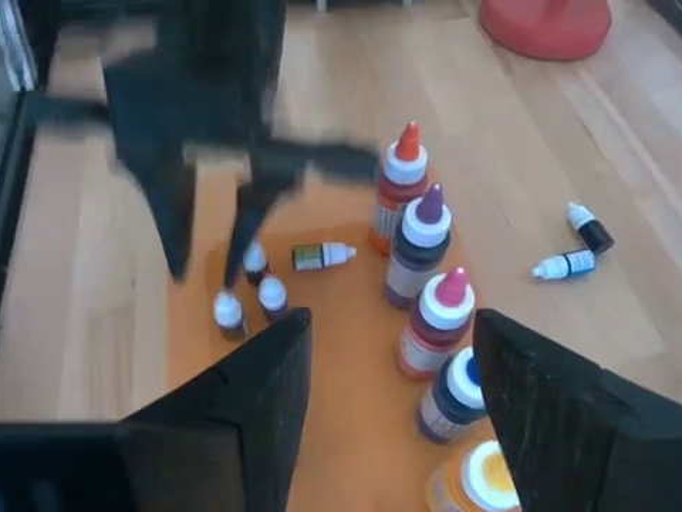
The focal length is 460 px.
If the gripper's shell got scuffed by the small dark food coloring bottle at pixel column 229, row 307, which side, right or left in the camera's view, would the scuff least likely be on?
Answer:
Right
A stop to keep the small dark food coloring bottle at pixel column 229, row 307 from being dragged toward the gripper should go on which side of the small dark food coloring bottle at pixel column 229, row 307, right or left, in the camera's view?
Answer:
Right
